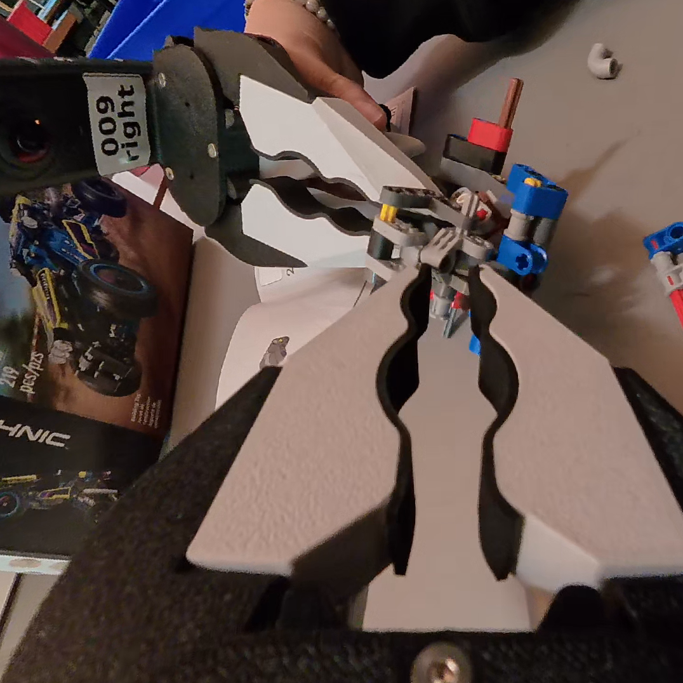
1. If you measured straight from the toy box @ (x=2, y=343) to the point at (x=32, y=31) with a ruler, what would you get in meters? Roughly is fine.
2.17
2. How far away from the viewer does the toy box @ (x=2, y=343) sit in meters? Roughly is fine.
0.30
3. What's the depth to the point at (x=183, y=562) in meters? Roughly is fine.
0.07
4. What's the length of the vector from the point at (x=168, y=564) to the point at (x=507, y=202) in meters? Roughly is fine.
0.13
